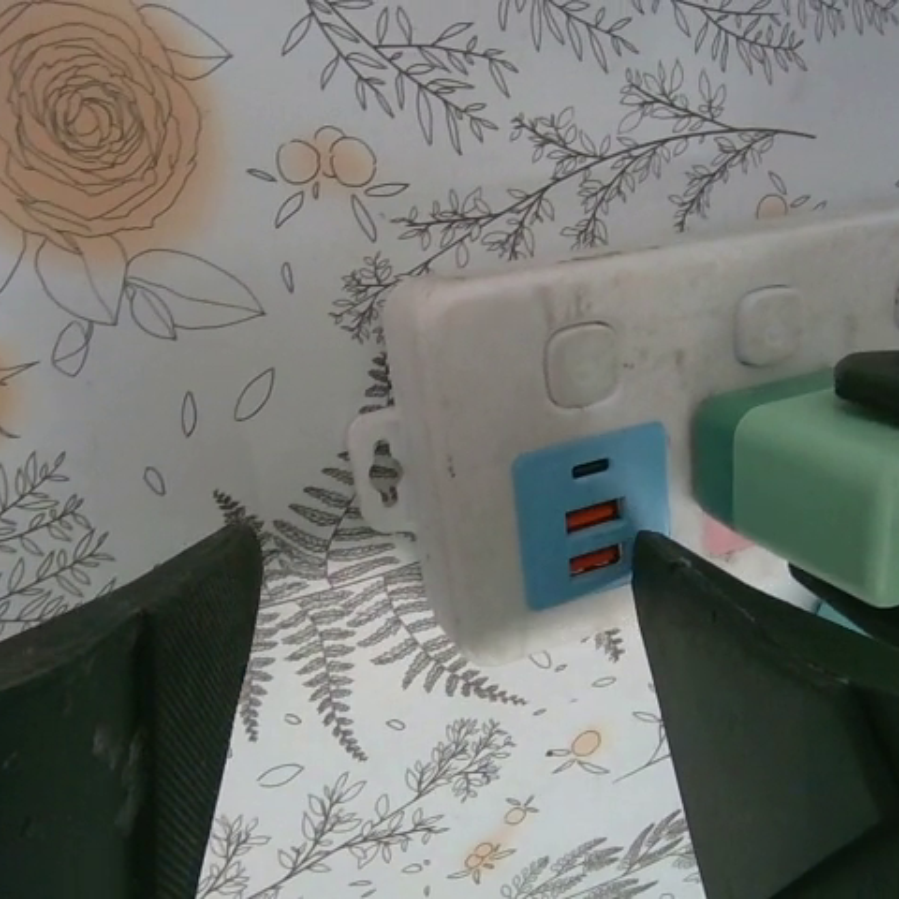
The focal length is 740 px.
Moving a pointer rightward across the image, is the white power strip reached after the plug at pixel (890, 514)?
no
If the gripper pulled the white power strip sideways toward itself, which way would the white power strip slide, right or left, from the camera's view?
left
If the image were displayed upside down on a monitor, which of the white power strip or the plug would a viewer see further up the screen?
the plug
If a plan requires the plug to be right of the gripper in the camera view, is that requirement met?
yes
